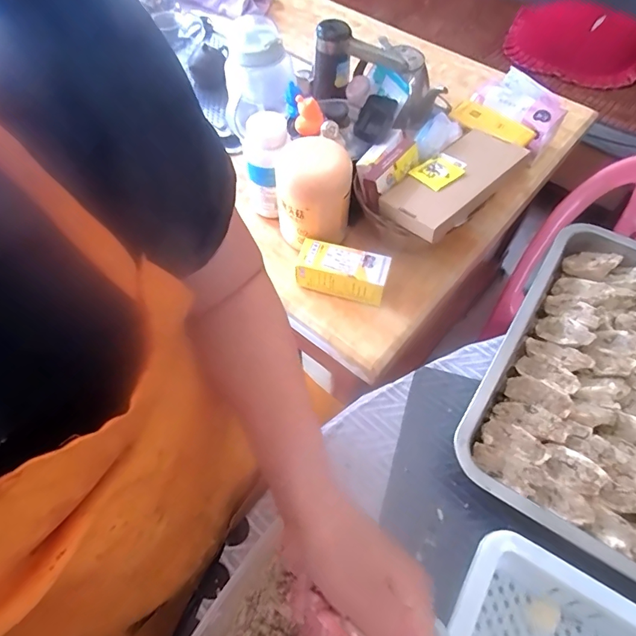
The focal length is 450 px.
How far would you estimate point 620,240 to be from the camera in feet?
1.68

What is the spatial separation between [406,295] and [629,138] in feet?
3.10

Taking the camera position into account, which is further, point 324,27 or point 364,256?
point 324,27

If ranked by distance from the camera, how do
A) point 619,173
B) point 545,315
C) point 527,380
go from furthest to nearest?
1. point 619,173
2. point 545,315
3. point 527,380

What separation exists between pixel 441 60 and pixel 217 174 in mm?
991

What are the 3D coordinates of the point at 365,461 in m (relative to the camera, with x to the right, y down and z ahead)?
(0.045, 0.135, 0.423)

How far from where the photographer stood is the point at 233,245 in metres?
0.36

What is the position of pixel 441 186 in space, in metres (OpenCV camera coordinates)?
(0.181, -0.193, 0.655)

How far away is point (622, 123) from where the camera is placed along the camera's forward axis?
3.888 feet

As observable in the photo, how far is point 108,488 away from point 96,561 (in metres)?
0.05

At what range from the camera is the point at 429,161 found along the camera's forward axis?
27.07 inches

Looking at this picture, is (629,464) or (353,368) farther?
(353,368)

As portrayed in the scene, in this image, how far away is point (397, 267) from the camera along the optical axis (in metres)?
0.73

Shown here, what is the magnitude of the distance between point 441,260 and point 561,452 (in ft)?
1.28

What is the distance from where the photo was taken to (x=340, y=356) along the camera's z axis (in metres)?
0.66

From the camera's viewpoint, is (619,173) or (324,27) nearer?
(324,27)

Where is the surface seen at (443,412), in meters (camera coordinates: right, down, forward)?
(0.127, 0.096, 0.452)

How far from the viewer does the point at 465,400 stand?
0.46m

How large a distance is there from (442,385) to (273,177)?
405mm

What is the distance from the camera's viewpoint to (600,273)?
512 millimetres

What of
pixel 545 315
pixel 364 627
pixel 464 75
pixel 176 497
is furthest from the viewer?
pixel 464 75

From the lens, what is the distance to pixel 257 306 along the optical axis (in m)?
0.36

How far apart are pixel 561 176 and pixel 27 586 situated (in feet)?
5.09
